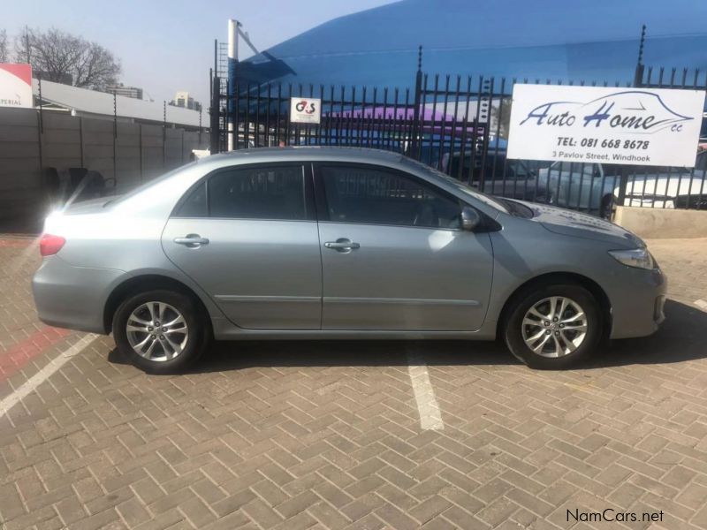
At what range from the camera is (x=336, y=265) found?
14.1 ft

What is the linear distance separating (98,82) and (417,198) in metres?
68.9

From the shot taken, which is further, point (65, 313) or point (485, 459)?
point (65, 313)

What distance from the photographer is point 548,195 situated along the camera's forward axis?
377 inches

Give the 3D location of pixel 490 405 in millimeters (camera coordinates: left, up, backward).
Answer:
(-895, -912, -3986)

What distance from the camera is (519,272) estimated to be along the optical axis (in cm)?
433

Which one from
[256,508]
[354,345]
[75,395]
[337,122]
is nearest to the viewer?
[256,508]

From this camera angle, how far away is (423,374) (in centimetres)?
446

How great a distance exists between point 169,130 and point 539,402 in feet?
66.7

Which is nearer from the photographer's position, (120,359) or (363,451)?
(363,451)

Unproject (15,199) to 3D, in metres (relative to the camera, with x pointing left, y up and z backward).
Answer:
(6.65, 1.30, -12.05)

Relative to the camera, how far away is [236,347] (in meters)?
5.00

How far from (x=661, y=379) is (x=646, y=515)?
70.4 inches

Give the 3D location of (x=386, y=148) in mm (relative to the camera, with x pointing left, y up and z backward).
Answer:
(-538, 1886, -9938)

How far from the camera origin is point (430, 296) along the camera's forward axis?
14.3 feet

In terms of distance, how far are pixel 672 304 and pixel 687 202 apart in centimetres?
431

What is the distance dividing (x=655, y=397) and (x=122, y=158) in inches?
634

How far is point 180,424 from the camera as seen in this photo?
3738 millimetres

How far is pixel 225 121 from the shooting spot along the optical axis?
9852 millimetres

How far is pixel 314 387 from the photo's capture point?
4.25 meters

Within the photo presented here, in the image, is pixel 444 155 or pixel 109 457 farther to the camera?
pixel 444 155

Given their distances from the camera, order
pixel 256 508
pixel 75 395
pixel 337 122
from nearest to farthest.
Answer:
pixel 256 508 < pixel 75 395 < pixel 337 122

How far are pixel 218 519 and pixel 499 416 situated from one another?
1.85 m
